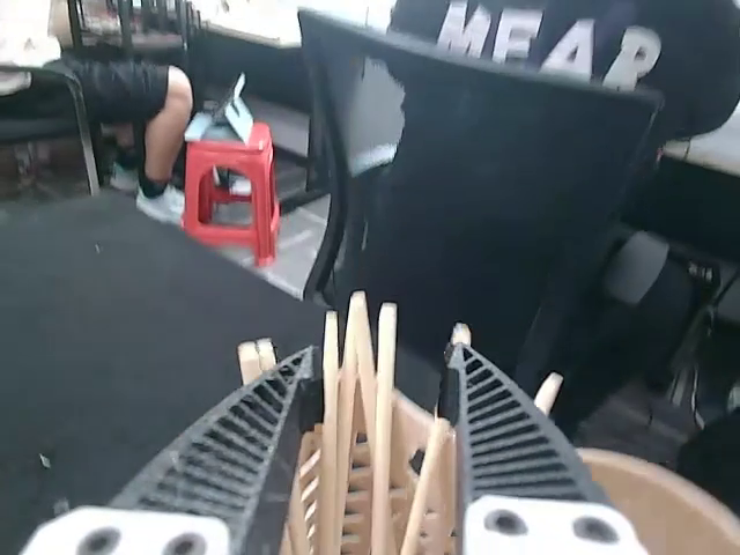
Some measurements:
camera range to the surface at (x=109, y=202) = 23.4 inches
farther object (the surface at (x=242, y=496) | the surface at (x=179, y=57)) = the surface at (x=179, y=57)
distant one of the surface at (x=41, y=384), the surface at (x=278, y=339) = the surface at (x=278, y=339)
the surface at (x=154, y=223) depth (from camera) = 22.5 inches
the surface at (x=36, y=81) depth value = 48.9 inches
